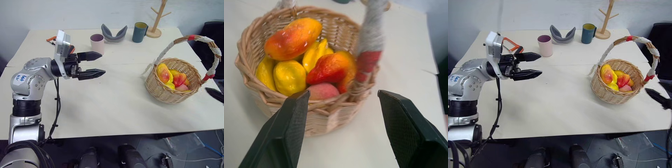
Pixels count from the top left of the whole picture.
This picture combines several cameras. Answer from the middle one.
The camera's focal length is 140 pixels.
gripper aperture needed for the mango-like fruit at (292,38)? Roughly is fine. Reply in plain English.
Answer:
The mango-like fruit at (292,38): about 51 millimetres.
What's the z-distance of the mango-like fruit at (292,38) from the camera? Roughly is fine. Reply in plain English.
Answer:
I'd say 204 millimetres.
